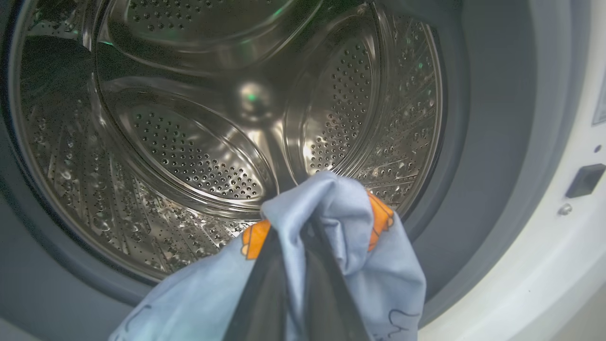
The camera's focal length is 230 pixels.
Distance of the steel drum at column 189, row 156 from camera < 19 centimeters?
Nope
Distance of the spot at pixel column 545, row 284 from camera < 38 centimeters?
Yep
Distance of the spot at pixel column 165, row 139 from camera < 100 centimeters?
Yep
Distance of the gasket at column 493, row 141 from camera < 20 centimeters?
Yep
